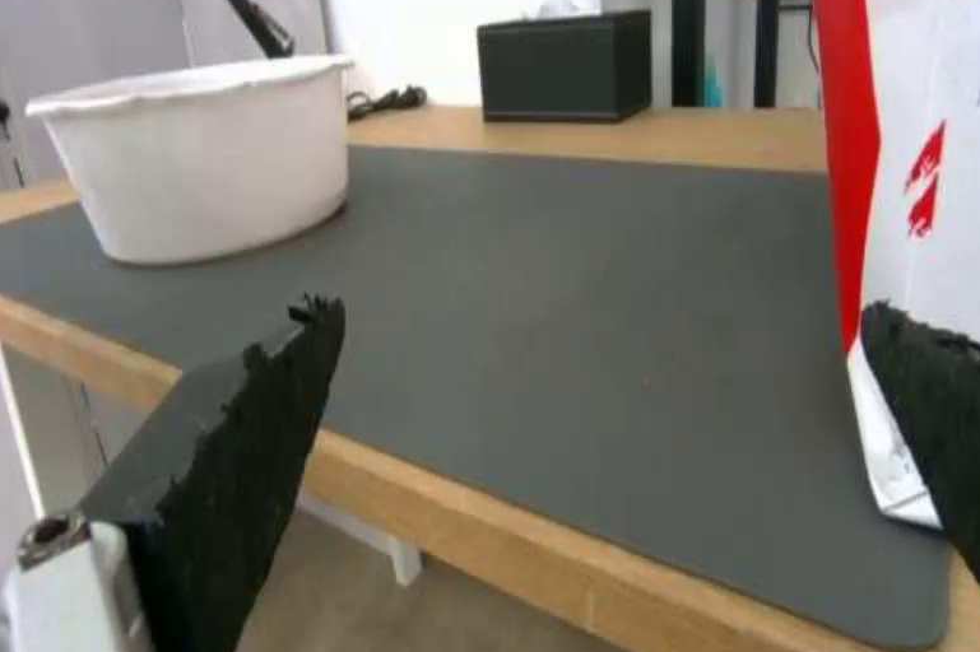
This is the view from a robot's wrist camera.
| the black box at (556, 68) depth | 78.7 centimeters |
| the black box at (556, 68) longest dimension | 22.7 centimeters |
